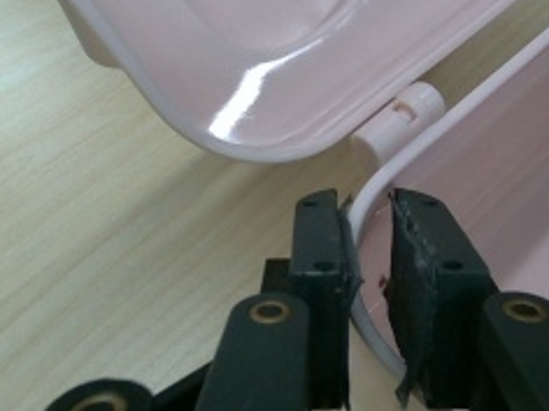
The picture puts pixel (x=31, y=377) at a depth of 21.7 centimetres.
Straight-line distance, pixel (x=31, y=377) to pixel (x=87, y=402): 18.0 centimetres.
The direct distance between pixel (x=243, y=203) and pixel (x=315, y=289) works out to 16.6 centimetres.
